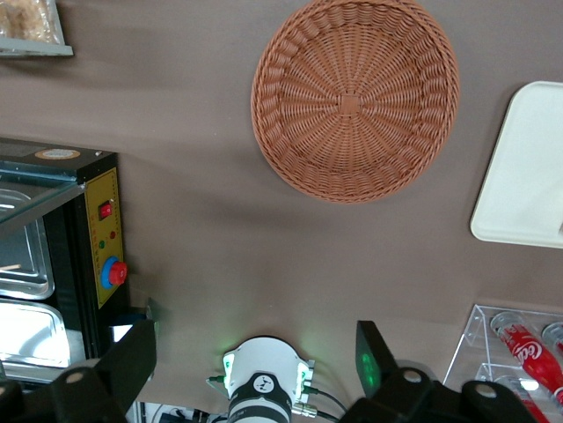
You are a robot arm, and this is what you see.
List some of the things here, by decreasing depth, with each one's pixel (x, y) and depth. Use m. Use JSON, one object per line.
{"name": "clear plastic bin", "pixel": [479, 354], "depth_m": 0.715}
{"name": "metal tray", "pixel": [31, 333], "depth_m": 0.599}
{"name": "white tray", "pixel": [520, 201], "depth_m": 0.582}
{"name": "metal tray", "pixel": [25, 270], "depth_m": 0.576}
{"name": "red cola bottle", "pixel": [534, 358], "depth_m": 0.563}
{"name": "black food warmer machine", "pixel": [63, 292], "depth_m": 0.556}
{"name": "round wicker basket", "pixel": [352, 100], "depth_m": 0.518}
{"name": "white tray", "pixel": [56, 48], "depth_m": 0.488}

